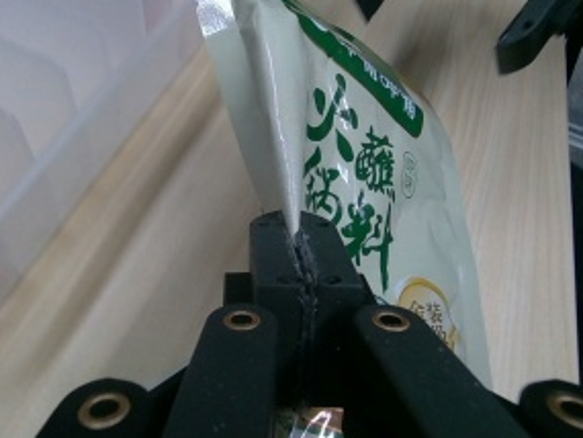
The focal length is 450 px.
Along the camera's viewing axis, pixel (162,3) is 26.0 centimetres out.
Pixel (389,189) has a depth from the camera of 13.9 centimetres.
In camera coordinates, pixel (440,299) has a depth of 14.0 centimetres.
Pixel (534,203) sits 23.9 centimetres from the camera.
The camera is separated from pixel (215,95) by 23.9 centimetres.
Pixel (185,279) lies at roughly 17.7 centimetres from the camera.
